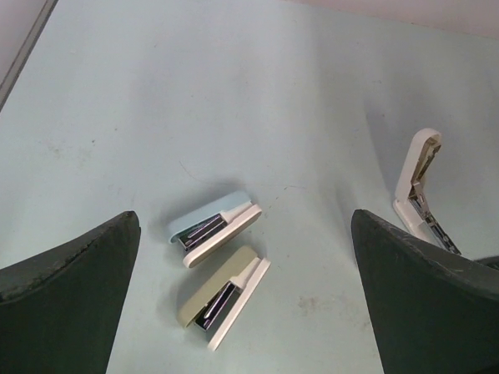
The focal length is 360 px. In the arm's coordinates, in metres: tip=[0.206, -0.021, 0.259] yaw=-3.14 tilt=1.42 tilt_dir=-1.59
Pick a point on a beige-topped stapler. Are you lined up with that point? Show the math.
Beige-topped stapler: at (215, 286)
Going straight down, the gripper lands at: (213, 313)
Gap right in the picture ~ 0.001 m
Gap up in the picture ~ 0.026 m
Picture right, in the arm's axes = (cos(yaw), sin(yaw)) = (cos(-3.14), sin(-3.14)) = (-1.000, -0.002)
Picture up, in the arm's axes = (-sin(yaw), cos(yaw)) = (0.002, -1.000)
Move = gap right * picture right + gap up * picture up = 0.001 * (-1.000, -0.002) + 0.026 * (0.002, -1.000) = (-0.001, -0.026) m
New position = tip + move = (0.206, -0.021) + (-0.001, -0.026) = (0.205, -0.047) m
Distance to move = sqrt((-0.001)**2 + (-0.026)**2) = 0.026 m
Lined up (within 0.02 m)? 0.026 >= 0.02, so no
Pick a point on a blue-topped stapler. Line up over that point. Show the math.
Blue-topped stapler: at (212, 213)
Going straight down, the gripper lands at: (213, 313)
Gap right in the picture ~ -0.006 m
Gap up in the picture ~ 0.105 m
Picture right, in the arm's axes = (cos(yaw), sin(yaw)) = (cos(-3.14), sin(-3.14)) = (-1.000, -0.002)
Picture up, in the arm's axes = (-sin(yaw), cos(yaw)) = (0.002, -1.000)
Move = gap right * picture right + gap up * picture up = -0.006 * (-1.000, -0.002) + 0.105 * (0.002, -1.000) = (0.006, -0.105) m
New position = tip + move = (0.206, -0.021) + (0.006, -0.105) = (0.212, -0.126) m
Distance to move = sqrt(0.006**2 + (-0.105)**2) = 0.105 m
Already lined up (within 0.02 m)? 0.105 >= 0.02, so no
